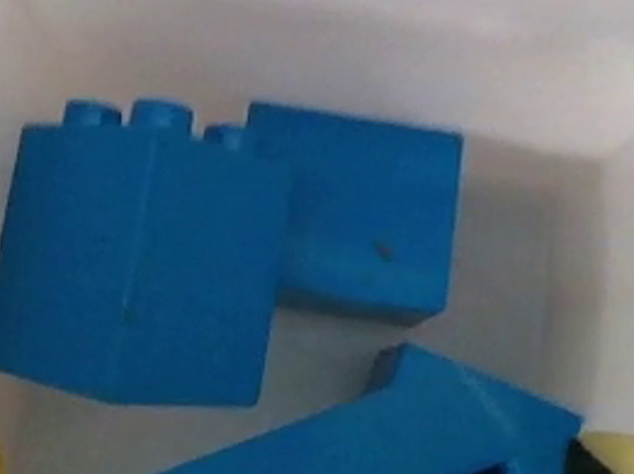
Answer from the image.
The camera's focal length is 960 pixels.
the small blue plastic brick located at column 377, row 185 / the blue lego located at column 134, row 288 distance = 5.0cm
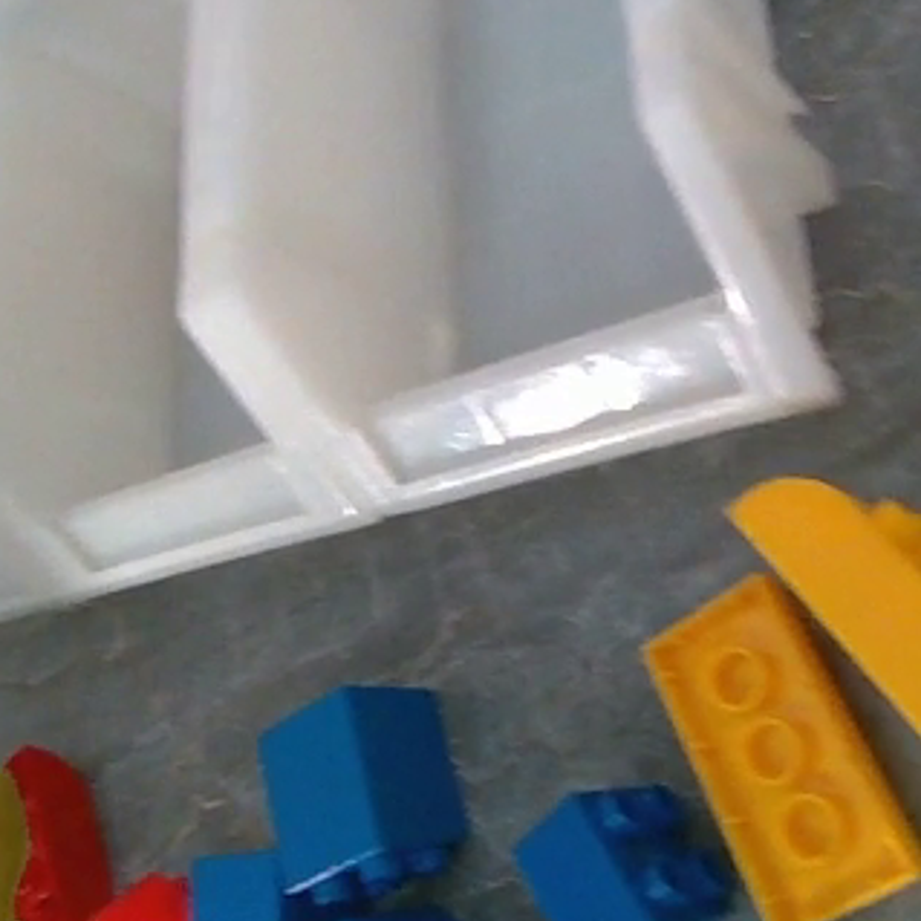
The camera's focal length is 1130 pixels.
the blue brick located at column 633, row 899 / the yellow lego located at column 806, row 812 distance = 3.7cm
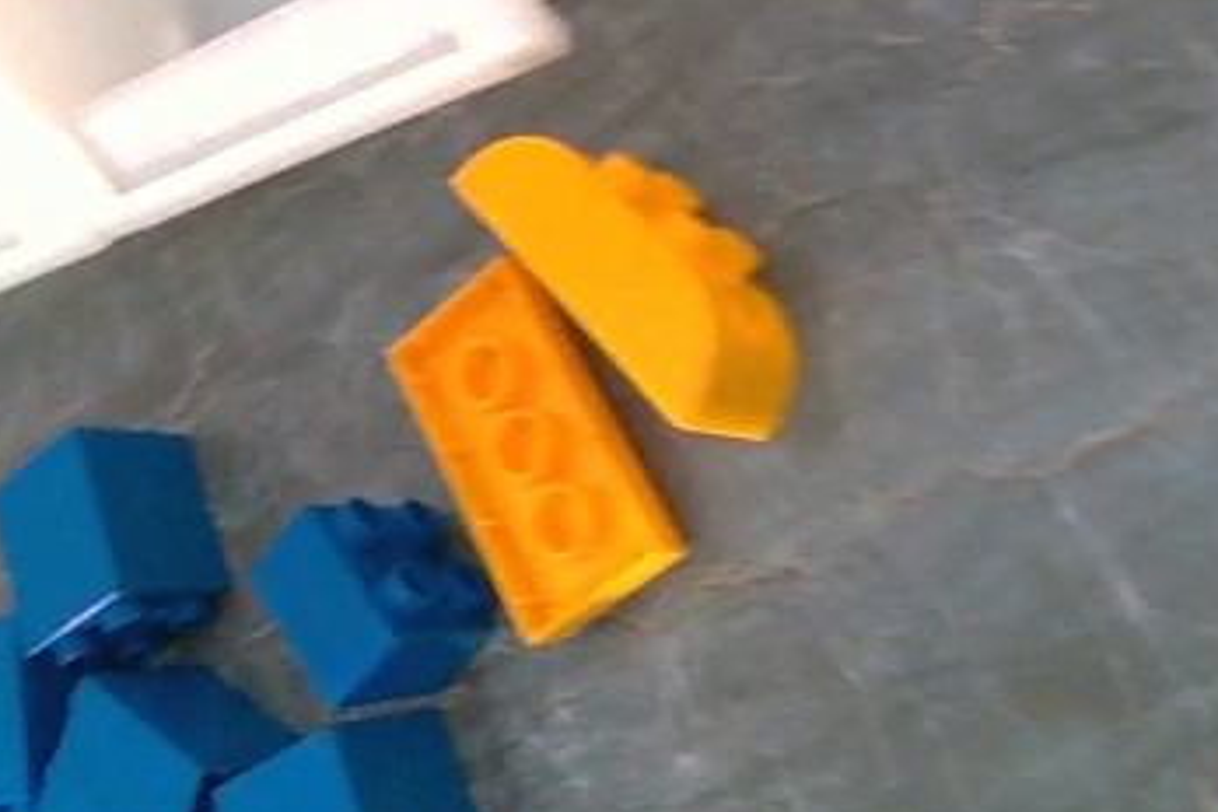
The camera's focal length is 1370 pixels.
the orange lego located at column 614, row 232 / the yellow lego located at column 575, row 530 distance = 5.7cm
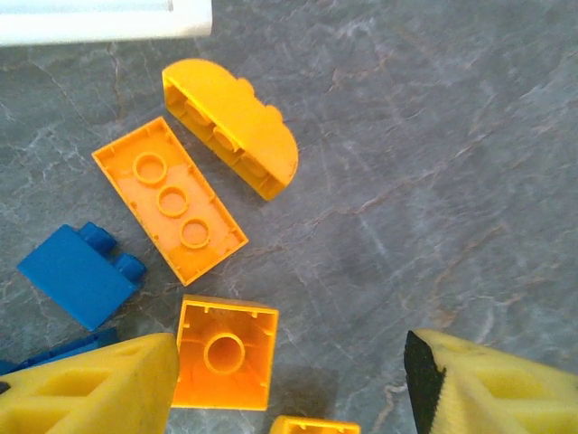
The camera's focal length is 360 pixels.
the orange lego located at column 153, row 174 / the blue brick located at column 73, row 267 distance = 4.9cm
